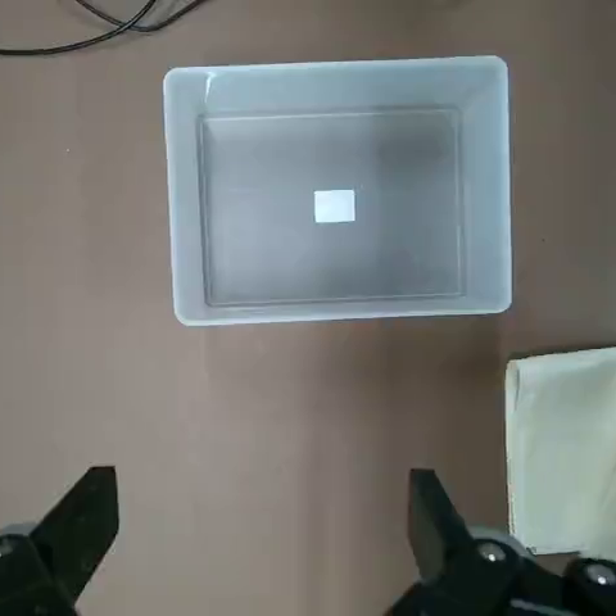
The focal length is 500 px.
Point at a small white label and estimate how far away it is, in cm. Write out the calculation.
Position in the image: (334, 204)
Edge pixels: (315, 206), (353, 206)
Span in pixels = 353 - 315 = 38 px
Physical span ≈ 4.4 cm
Distance = focal length * physical span / span in pixels = 500 * 4.4 / 38 = 57.9 cm
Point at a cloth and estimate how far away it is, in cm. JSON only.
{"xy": [605, 420], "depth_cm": 56.1}
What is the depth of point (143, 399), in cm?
57.8
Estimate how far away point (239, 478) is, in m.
0.583
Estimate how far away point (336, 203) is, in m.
0.565
